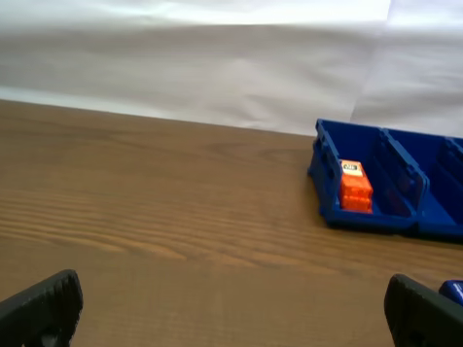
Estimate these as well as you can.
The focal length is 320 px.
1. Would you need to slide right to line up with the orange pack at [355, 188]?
Yes.
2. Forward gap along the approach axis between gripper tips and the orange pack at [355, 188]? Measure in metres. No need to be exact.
The orange pack at [355, 188] is 0.28 m ahead.
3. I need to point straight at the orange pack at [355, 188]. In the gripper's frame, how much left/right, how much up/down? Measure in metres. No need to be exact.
You'd move 0.14 m right and 0.12 m down.
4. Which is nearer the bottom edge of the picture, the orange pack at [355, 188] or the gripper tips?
The gripper tips are nearer the bottom of the picture than the orange pack at [355, 188].
